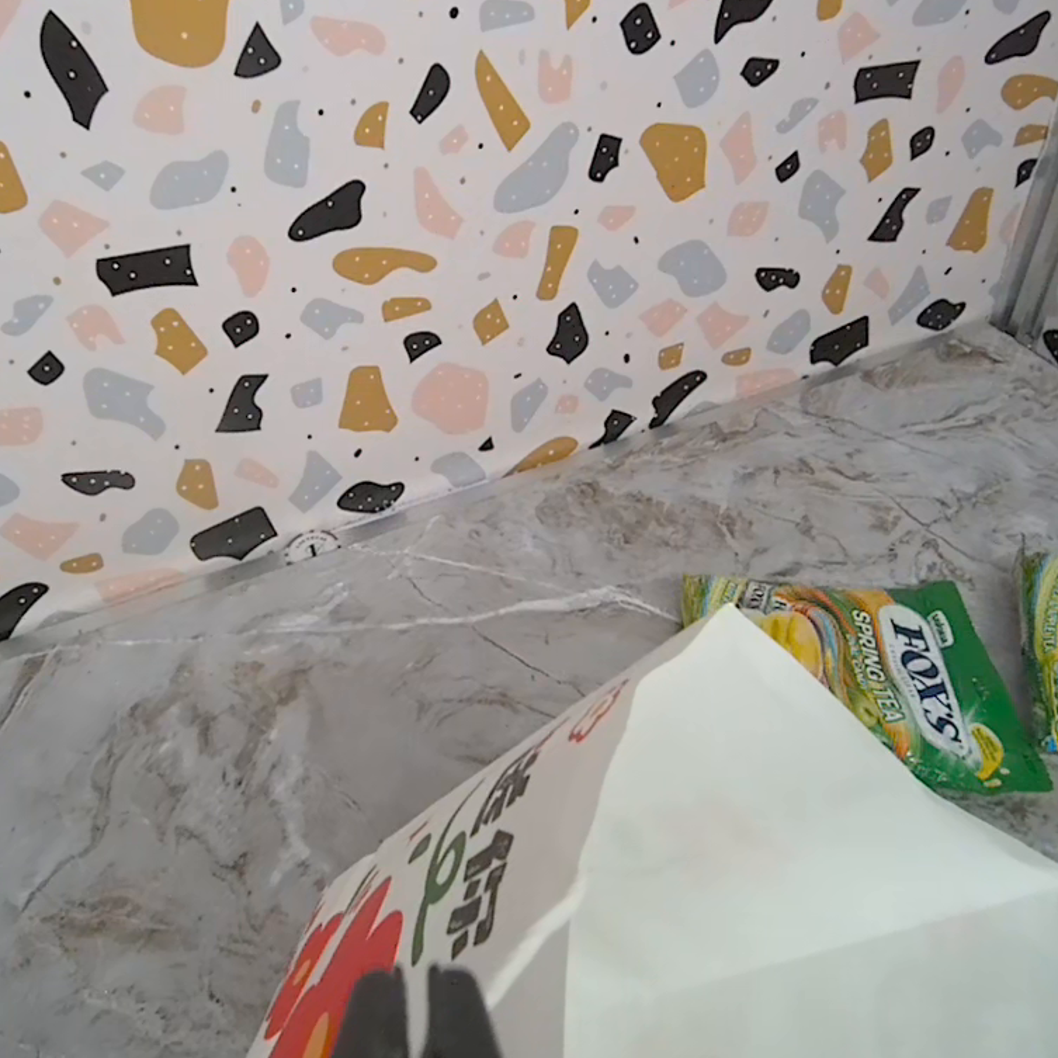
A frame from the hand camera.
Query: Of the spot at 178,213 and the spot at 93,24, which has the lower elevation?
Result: The spot at 178,213.
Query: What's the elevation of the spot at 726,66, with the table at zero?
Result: 231 millimeters.
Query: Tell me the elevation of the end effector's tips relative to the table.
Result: 342 millimeters.
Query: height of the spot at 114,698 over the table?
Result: 0 millimeters.
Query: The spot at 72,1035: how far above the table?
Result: 0 millimeters.
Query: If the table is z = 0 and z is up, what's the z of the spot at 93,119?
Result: 277 millimeters.
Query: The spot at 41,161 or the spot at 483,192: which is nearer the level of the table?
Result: The spot at 483,192.
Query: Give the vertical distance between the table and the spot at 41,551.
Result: 39 millimeters.
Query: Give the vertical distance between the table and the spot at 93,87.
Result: 291 millimeters.
